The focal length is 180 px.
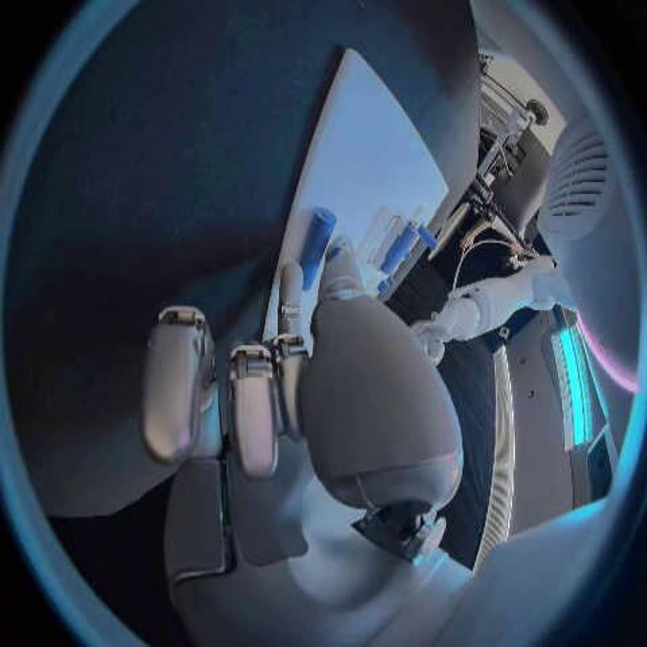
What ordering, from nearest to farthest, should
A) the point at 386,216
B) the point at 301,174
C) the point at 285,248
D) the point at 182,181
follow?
1. the point at 182,181
2. the point at 301,174
3. the point at 285,248
4. the point at 386,216

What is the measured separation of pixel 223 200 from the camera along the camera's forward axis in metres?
0.066

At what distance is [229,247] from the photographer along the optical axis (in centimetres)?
8.5

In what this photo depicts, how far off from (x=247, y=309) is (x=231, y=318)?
1.3 cm

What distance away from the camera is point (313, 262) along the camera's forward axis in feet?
0.384

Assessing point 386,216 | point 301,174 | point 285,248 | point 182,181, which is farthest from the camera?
point 386,216

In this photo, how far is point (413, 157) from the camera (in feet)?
0.422

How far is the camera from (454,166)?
224 mm

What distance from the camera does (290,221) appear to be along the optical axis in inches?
4.00

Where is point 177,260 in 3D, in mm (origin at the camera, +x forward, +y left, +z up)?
(67, 65, 23)

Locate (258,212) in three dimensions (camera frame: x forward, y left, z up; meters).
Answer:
(0.084, 0.031, 0.045)

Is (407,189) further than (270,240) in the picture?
Yes

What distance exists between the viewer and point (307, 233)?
0.116m

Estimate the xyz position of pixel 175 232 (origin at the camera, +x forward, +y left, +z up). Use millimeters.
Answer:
(58, 60, 30)

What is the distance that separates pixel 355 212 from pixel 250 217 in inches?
3.49

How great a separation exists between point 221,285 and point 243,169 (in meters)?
0.055

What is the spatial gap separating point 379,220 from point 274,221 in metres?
0.119

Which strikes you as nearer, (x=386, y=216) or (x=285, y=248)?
(x=285, y=248)

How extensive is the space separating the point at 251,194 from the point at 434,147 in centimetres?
20.2

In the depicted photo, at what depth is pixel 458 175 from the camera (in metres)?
0.286

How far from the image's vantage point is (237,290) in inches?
4.36

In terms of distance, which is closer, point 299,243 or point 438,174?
point 299,243
